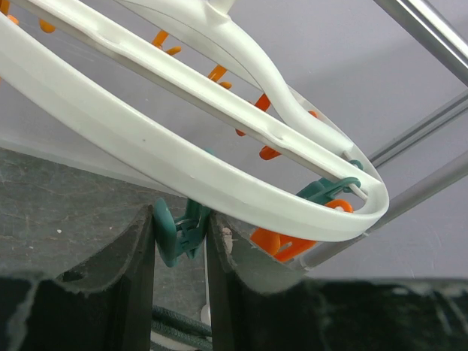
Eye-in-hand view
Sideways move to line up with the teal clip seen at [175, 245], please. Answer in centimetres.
left 0.3 centimeters
